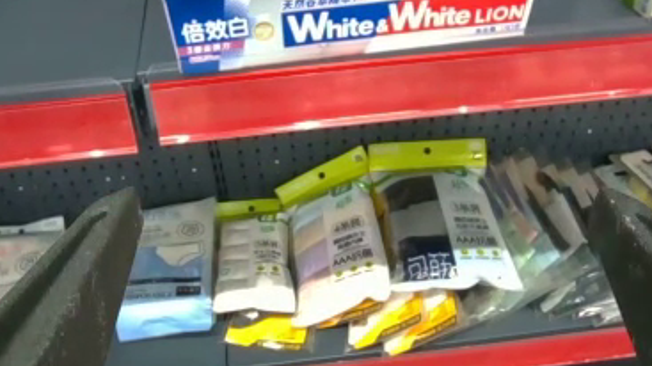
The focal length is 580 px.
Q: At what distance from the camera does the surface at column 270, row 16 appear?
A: 0.355 meters
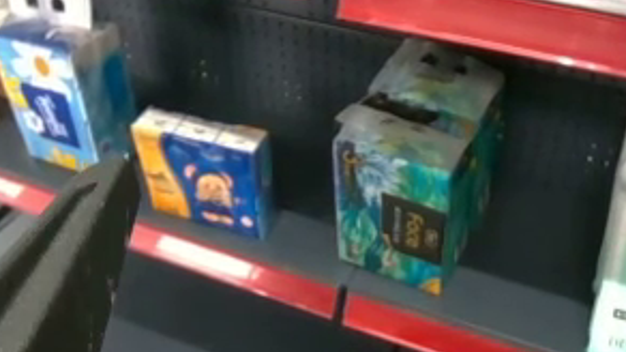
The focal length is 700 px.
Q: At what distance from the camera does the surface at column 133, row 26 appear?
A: 1.041 meters
